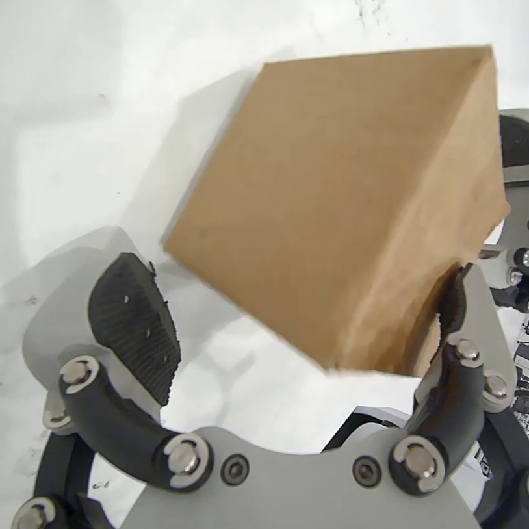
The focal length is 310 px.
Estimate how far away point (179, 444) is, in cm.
6.0
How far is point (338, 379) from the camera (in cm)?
24.2
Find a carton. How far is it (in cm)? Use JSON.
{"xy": [343, 208], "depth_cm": 8.1}
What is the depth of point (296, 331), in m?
0.078
